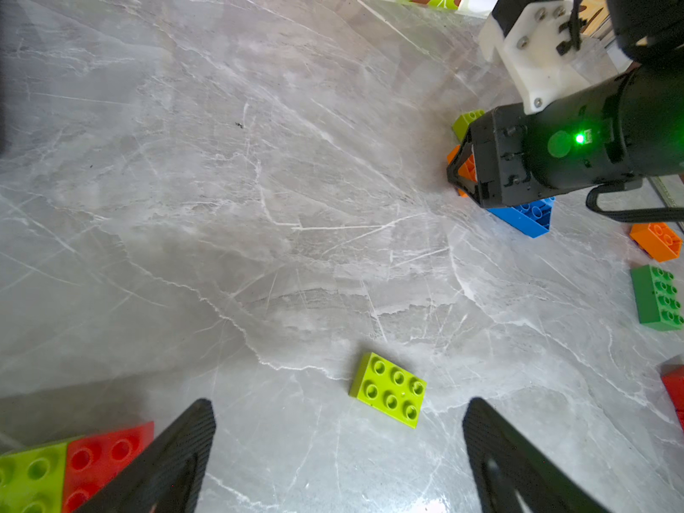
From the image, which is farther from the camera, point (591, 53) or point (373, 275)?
point (591, 53)

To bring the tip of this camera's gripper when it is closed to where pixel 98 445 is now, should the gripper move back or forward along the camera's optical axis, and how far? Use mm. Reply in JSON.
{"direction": "forward", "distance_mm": 45}

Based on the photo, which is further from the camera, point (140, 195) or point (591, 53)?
point (591, 53)

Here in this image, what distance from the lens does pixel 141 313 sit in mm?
195

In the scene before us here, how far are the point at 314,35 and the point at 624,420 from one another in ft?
1.62

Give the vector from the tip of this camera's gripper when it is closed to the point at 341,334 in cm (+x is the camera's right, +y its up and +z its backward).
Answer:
(0.1, -0.9, -13.4)

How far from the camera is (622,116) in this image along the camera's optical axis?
0.494 ft

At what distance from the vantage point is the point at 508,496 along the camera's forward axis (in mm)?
81

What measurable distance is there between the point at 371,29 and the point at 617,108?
301 mm

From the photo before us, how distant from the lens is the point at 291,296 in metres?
0.23

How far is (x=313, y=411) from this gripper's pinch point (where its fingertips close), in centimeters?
12.6

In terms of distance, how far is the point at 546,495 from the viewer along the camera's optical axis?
0.201 feet

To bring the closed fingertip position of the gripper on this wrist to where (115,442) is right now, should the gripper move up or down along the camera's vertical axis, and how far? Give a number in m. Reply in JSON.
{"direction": "down", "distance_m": 0.037}

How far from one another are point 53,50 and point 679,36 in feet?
1.33

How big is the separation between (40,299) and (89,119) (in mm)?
135

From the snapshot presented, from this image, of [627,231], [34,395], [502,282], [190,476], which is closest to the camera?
[190,476]

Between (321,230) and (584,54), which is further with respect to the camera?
(584,54)

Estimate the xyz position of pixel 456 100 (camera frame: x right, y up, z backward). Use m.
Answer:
(0.143, 0.183, -0.361)

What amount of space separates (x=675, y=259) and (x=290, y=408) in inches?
20.50

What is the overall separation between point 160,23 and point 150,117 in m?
0.10

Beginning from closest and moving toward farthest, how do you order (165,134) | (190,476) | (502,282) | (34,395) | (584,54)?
(190,476) < (34,395) < (165,134) < (502,282) < (584,54)

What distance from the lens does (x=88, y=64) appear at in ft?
0.78

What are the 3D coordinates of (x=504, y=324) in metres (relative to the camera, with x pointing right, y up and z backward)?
(0.155, -0.061, -0.278)

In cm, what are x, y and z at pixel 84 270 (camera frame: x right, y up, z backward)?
(-17.5, -0.9, -19.3)

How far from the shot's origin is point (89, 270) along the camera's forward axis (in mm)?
194

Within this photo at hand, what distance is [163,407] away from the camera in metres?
0.18

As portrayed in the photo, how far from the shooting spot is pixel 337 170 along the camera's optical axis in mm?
277
